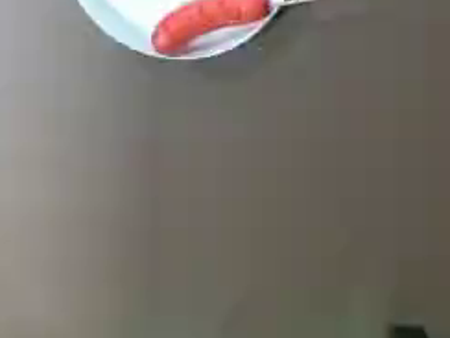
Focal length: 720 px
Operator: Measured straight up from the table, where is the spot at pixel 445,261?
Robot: 0.0 cm
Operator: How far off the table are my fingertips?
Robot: 44.1 cm
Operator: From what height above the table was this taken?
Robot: 57.5 cm
